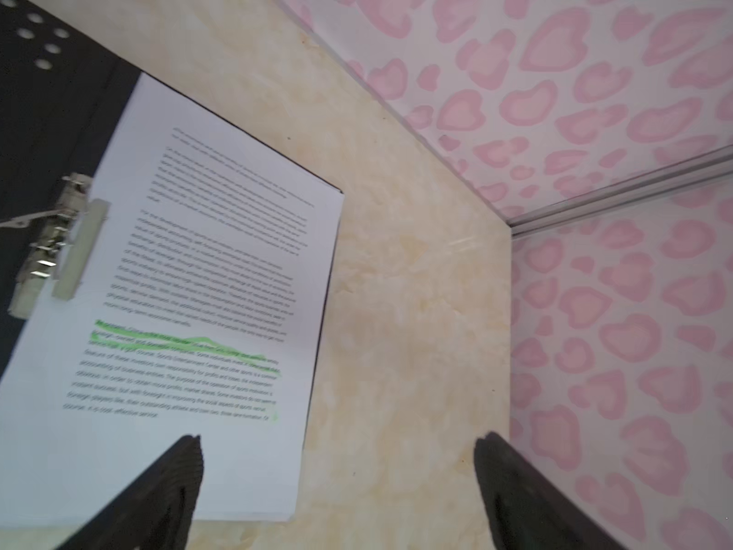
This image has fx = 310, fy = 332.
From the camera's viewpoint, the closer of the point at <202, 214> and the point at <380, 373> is the point at <202, 214>.
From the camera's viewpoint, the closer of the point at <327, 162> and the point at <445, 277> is the point at <327, 162>.
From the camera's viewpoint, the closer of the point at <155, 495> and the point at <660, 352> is the point at <155, 495>.
